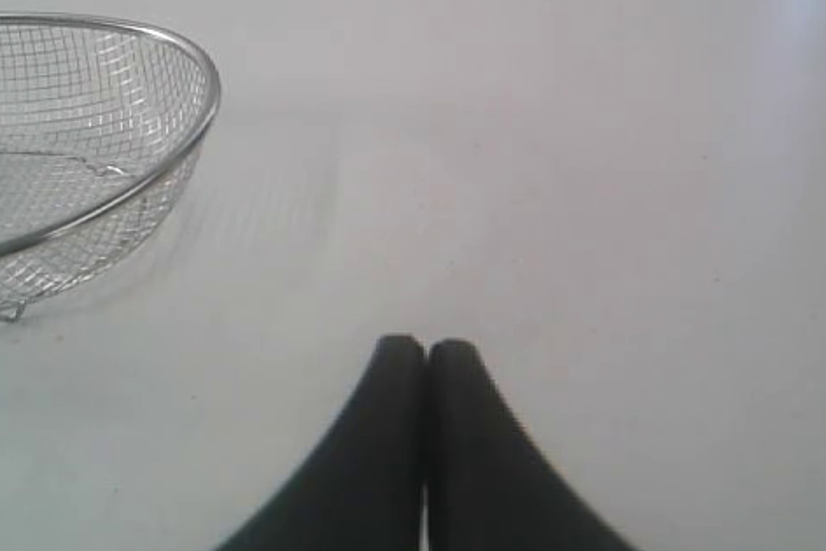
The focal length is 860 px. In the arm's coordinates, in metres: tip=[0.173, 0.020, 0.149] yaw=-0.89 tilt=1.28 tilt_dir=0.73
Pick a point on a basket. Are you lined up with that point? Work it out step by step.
Basket: pixel (28, 167)
Going straight down, the gripper lands: below the image
Offset right in the image ≈ -0.226 m
Offset up in the image ≈ 0.288 m
Image right, in the arm's axes = (cos(yaw), sin(yaw)) = (cos(-0.89), sin(-0.89)) = (0.629, -0.777)
Image up, in the arm's axes = (-sin(yaw), cos(yaw)) = (0.777, 0.629)
Move = offset right × image right + offset up × image up = -0.226 × (0.629, -0.777) + 0.288 × (0.777, 0.629) = (0.082, 0.357) m
New position = tip + move = (0.173, 0.020) + (0.082, 0.357) = (0.255, 0.377) m
Length of the move = √(0.082² + 0.357²) = 0.366 m
Lined up (within 0.02 m)? 0.366 ≥ 0.02, so no
